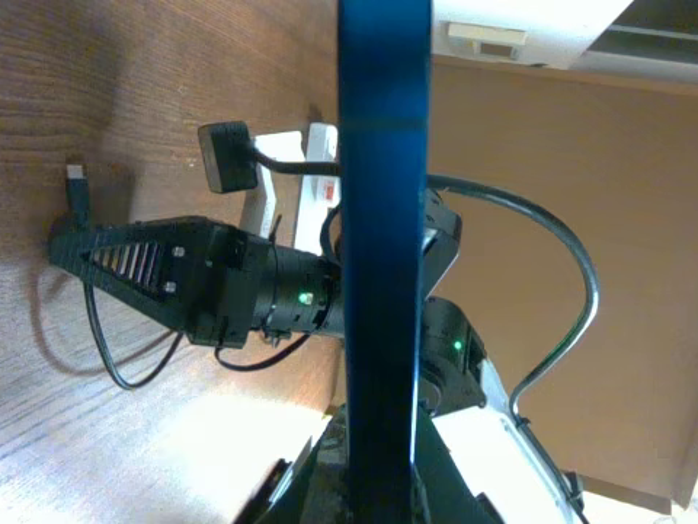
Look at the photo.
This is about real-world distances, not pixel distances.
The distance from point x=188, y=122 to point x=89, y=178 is 105mm.
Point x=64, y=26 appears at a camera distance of 260mm.
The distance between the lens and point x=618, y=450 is 972mm.
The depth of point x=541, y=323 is 967mm.
